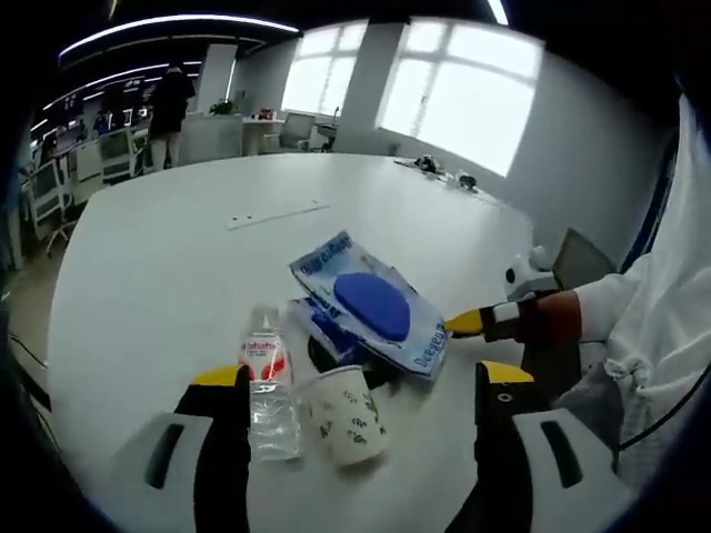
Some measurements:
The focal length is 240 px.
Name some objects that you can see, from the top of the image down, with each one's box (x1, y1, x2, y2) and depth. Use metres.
1. office chair: [263, 113, 316, 153], 2.684 m
2. office chair: [174, 114, 243, 167], 1.093 m
3. clear plastic water bottle: [238, 306, 301, 461], 0.153 m
4. black round object: [308, 336, 400, 390], 0.253 m
5. white paper cup: [301, 365, 388, 466], 0.163 m

